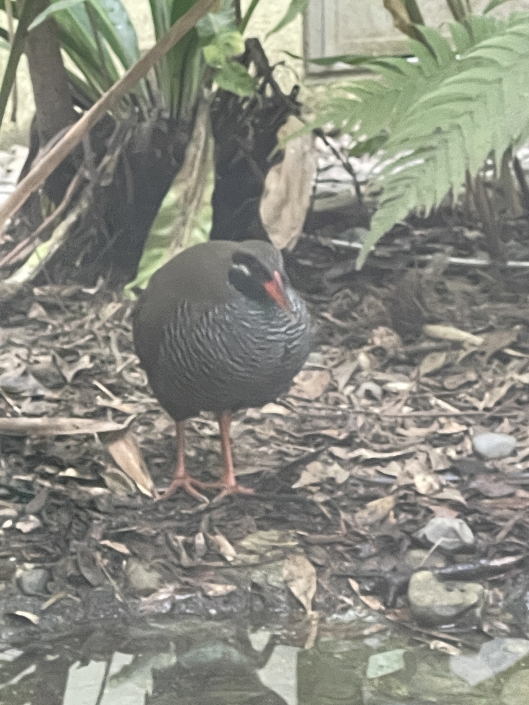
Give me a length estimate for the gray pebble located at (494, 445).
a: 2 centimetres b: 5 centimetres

b: 5 centimetres

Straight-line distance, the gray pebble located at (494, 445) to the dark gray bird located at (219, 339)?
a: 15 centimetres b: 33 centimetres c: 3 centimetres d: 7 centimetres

b: 33 centimetres

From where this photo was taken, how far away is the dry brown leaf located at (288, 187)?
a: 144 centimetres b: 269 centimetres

a: 144 centimetres

